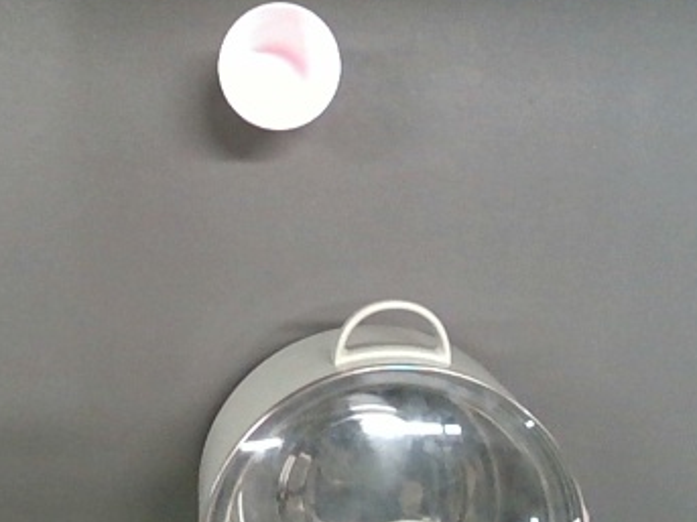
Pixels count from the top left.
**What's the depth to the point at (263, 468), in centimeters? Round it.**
~53 cm

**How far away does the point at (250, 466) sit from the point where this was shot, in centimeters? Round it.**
~49 cm

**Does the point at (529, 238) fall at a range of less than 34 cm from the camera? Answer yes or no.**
No

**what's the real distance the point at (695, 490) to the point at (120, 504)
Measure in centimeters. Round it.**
~46 cm

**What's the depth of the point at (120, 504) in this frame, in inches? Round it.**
~23 in

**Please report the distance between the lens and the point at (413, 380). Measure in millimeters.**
~489 mm

